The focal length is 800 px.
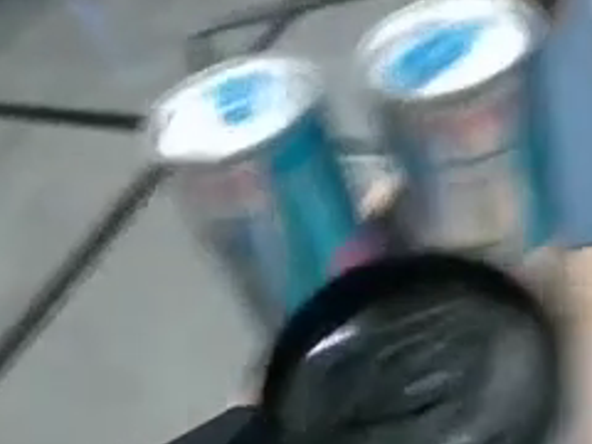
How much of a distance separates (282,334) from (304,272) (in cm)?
11.9

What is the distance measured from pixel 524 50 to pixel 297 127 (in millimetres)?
71

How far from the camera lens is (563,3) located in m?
0.58

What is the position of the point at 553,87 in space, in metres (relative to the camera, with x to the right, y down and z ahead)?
(0.171, -0.089, 0.519)

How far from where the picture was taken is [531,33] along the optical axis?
9.56 inches

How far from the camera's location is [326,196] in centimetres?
25.5

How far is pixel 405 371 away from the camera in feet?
0.44

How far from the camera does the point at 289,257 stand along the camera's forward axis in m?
0.26

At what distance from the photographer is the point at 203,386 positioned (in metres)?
1.51

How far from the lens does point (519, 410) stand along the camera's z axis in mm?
123

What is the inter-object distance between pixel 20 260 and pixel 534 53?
1.87 m

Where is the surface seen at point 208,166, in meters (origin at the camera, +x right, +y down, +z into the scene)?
(-0.024, -0.016, 0.242)

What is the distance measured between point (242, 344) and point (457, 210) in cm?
134.4

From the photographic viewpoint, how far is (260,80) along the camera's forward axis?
26.7 centimetres

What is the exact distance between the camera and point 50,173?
222.2 centimetres

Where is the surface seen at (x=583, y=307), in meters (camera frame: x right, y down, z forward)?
(0.121, 0.035, 0.322)
